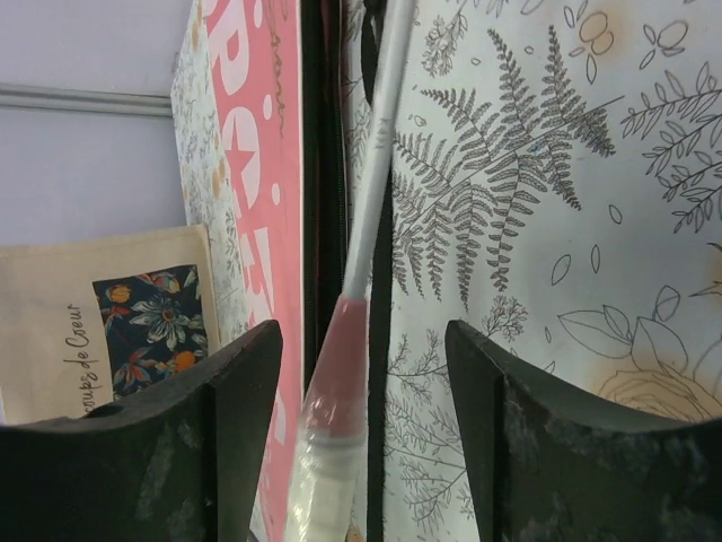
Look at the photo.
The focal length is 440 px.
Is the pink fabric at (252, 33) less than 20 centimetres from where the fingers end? no
